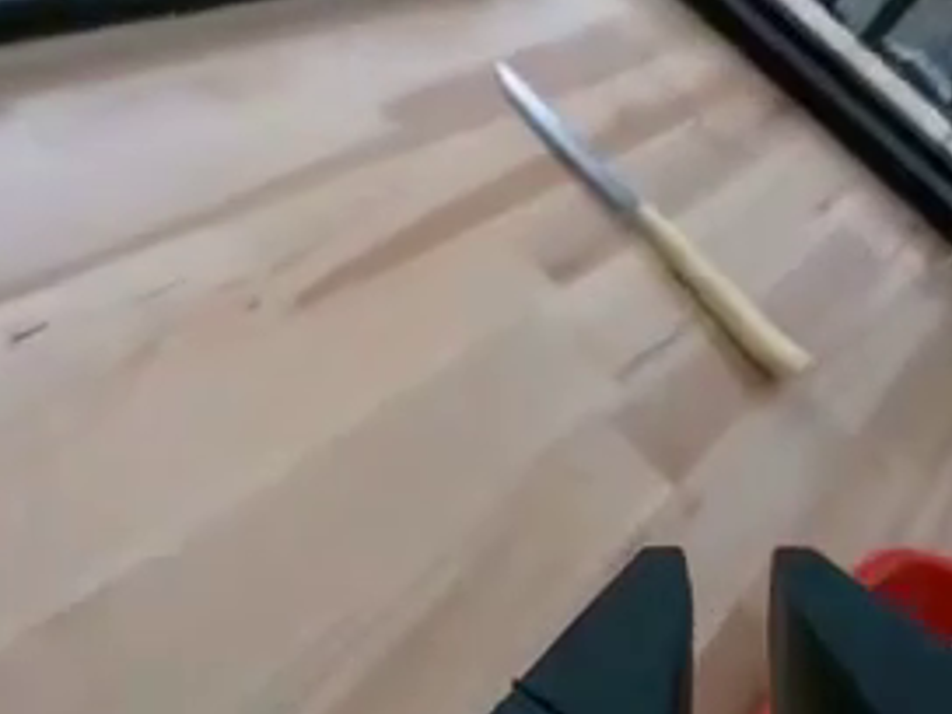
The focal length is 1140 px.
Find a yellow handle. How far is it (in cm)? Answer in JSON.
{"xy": [757, 334], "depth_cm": 51.7}
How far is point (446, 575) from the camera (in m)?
0.353
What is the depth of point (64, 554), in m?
0.291
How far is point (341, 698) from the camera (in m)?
0.308
